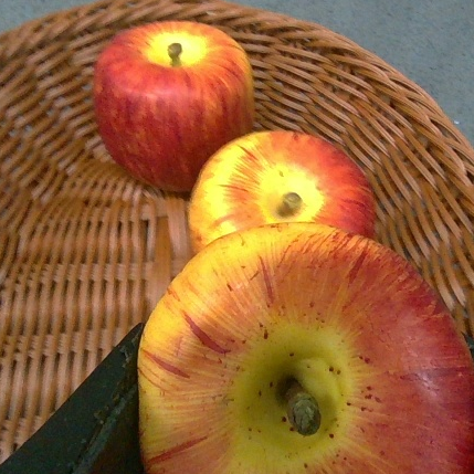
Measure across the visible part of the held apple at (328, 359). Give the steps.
True size ≈ 5.6 cm
Edges: (138, 359), (470, 359)
Size in pixels = 470 - 138 = 332 px
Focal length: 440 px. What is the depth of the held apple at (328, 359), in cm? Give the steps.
Distance from the camera = focal length · true size / size in pixels = 440 · 5.6 / 332 = 7.4 cm
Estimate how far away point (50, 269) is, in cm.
19.5
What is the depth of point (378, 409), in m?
0.070
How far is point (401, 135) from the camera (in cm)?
20.3
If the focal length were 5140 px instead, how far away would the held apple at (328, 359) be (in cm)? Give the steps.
Distance from the camera = focal length · true size / size in pixels = 5140 · 5.6 / 332 = 86.7 cm
